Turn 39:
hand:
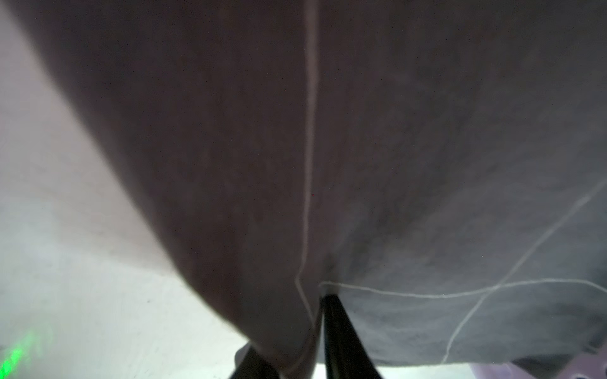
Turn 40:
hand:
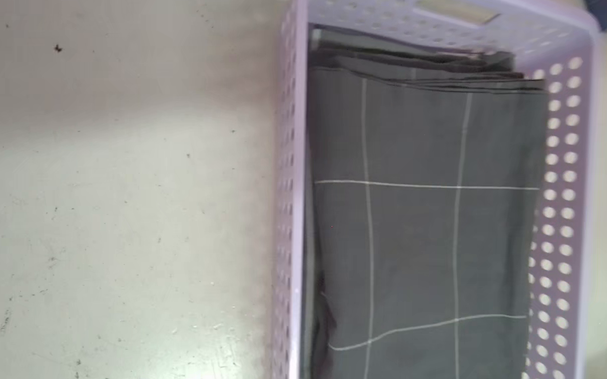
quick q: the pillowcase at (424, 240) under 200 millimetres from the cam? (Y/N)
N

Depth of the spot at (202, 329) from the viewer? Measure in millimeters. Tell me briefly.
About 241 millimetres.

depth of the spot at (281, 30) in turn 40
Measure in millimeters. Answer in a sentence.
The depth is 258 millimetres.

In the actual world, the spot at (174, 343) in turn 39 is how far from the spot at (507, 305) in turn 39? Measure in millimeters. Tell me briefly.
Best guess: 150 millimetres.

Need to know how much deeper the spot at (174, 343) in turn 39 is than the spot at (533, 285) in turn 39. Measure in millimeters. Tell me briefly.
by 29 millimetres

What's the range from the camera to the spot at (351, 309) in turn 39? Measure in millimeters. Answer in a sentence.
I'd say 90 millimetres.

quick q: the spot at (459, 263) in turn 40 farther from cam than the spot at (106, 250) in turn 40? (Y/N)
Y

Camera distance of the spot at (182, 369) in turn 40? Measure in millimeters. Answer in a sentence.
It's about 236 millimetres away.

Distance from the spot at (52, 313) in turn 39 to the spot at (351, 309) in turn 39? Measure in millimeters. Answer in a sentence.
That's roughly 117 millimetres.

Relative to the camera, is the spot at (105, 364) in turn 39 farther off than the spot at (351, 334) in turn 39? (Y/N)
Y

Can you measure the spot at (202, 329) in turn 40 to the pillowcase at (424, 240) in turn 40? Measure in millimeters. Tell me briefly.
Around 174 millimetres.

